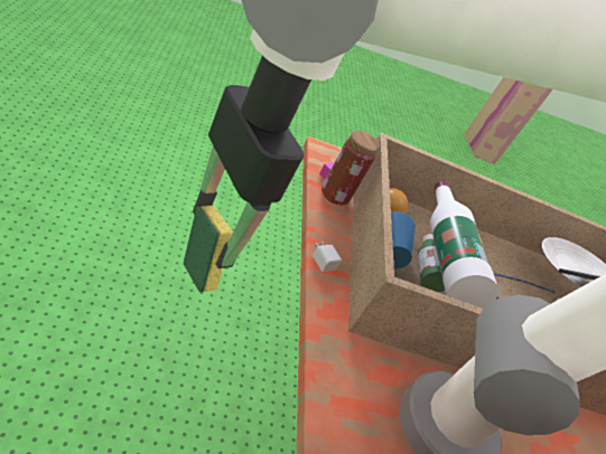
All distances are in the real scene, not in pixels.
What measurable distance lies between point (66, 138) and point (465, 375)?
5.995 feet

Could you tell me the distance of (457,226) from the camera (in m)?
0.81

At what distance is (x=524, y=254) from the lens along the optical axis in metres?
1.07

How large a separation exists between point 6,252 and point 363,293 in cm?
124.8

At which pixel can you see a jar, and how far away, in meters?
[350, 167], 0.884 meters

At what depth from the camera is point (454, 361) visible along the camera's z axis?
2.476 ft

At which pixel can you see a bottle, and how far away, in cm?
(460,252), 76.1 cm

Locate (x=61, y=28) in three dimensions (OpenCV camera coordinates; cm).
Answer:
(-117.8, -97.5, 249.3)

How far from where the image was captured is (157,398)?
1.37 m

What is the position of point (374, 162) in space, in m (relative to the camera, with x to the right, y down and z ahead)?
(0.136, -0.120, 0.924)

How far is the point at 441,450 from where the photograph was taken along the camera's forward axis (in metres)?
0.61

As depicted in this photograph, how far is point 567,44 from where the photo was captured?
34.0cm

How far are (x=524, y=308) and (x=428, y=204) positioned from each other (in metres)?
0.50

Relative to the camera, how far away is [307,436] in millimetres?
595

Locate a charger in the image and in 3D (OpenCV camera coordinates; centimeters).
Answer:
[326,257], at (3.9, 4.9, 79.0)

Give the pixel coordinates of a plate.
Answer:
(572, 258)

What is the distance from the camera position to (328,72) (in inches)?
17.07
